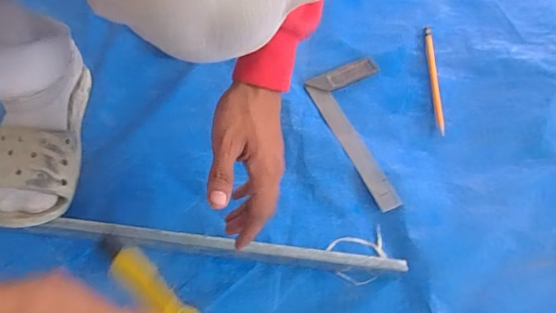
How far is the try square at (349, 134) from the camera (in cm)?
56.1
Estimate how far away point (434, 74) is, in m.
0.585
